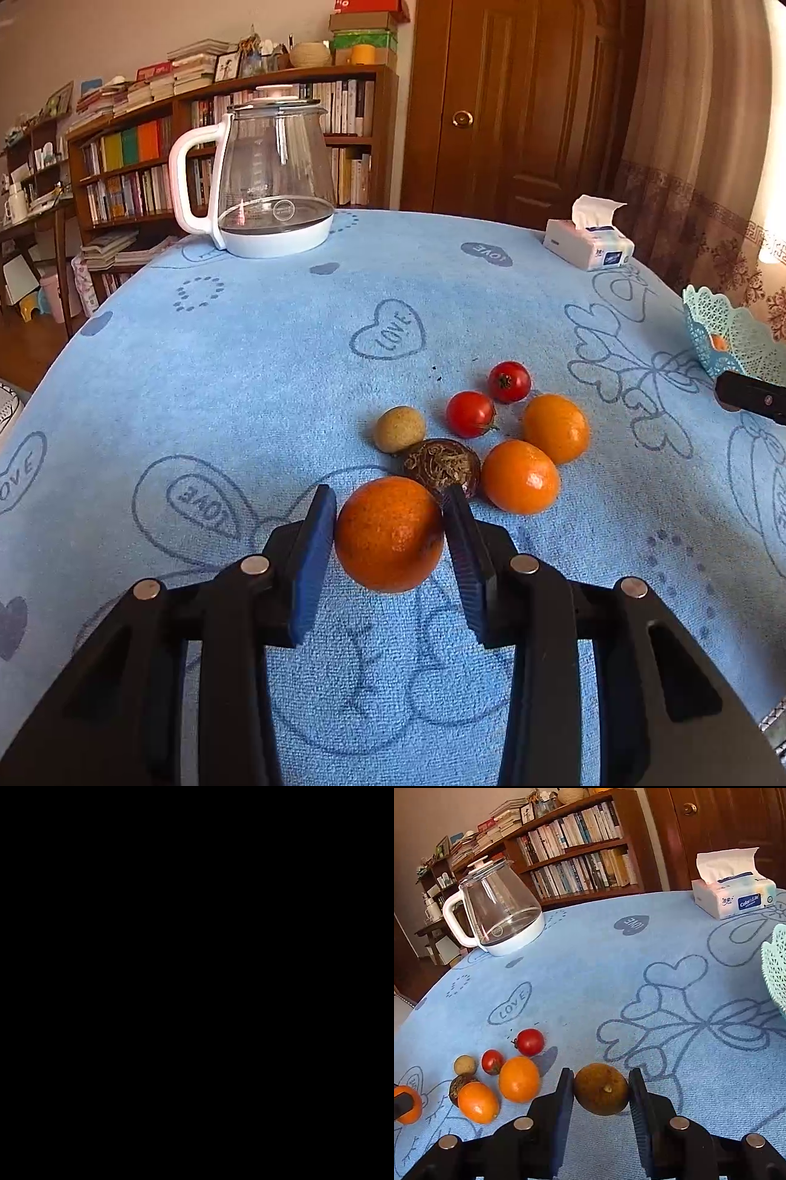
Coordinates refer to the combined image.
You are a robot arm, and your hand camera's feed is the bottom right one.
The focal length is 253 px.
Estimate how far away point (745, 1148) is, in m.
0.059
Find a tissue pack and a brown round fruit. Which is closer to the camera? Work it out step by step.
Tissue pack: at (733, 896), depth ≈ 31.9 cm
Brown round fruit: at (601, 1088), depth ≈ 10.9 cm
Comparison: 10.9 < 31.9
Answer: brown round fruit
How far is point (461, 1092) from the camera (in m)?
0.203
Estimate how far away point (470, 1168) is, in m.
0.060
